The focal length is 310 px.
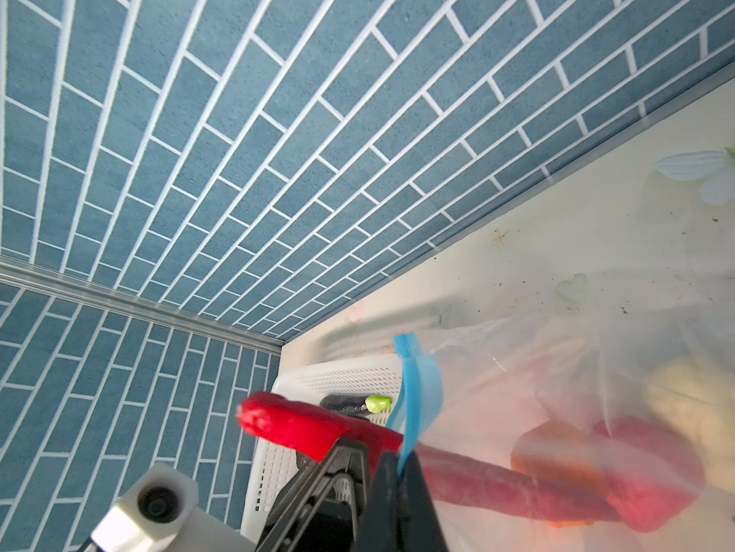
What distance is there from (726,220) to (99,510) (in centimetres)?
96.9

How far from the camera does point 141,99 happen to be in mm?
391

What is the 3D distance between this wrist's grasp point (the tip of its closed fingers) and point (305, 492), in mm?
65

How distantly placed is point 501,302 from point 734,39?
1.214 feet

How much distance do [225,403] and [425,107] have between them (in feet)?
2.437

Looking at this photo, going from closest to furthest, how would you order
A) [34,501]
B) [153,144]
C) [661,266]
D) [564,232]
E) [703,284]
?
[703,284] → [661,266] → [564,232] → [153,144] → [34,501]

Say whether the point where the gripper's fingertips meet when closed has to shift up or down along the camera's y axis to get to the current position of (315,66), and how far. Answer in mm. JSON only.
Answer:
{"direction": "up", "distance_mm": 267}

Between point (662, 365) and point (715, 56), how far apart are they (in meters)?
0.342

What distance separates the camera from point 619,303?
1.019 feet

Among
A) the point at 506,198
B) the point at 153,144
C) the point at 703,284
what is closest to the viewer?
the point at 703,284

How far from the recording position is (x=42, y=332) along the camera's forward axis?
62.6 centimetres

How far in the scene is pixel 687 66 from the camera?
1.113 feet

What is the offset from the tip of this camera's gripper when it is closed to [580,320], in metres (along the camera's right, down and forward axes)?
(0.237, -0.007, 0.240)

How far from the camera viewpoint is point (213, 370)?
78.6 cm

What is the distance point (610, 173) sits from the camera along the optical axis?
37.1 cm

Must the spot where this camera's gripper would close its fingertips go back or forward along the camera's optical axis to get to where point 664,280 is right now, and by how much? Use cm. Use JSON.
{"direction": "forward", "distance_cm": 19.7}

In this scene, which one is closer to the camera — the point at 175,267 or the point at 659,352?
the point at 659,352

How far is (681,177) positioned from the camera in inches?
12.24

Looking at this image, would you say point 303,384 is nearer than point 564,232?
No

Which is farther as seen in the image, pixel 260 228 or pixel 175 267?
pixel 175 267

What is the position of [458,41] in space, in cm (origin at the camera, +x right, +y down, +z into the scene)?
(9.9, -23.3, 33.2)

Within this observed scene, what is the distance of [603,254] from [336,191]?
365 mm

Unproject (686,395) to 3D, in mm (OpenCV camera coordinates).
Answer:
(275, 95, 238)

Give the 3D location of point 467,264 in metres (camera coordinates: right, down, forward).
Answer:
(0.164, -0.016, 0.486)

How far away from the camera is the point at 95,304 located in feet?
2.257

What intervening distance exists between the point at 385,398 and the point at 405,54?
1.423 feet

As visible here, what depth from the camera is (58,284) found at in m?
0.656
